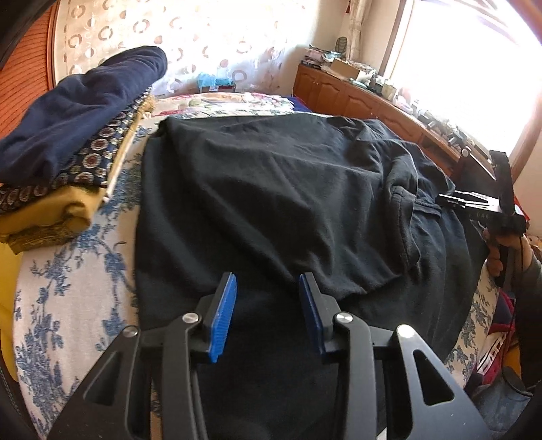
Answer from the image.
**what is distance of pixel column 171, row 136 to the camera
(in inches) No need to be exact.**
Roughly 8 in from the viewpoint.

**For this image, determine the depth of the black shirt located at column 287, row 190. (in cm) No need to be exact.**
The depth is 16 cm.

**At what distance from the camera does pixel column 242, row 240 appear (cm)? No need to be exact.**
Estimated at 14 cm.

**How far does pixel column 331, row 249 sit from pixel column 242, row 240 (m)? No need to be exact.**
Around 0.06 m.

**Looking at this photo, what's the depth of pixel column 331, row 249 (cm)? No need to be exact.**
I'd estimate 14 cm.

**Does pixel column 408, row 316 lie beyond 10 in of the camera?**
No.

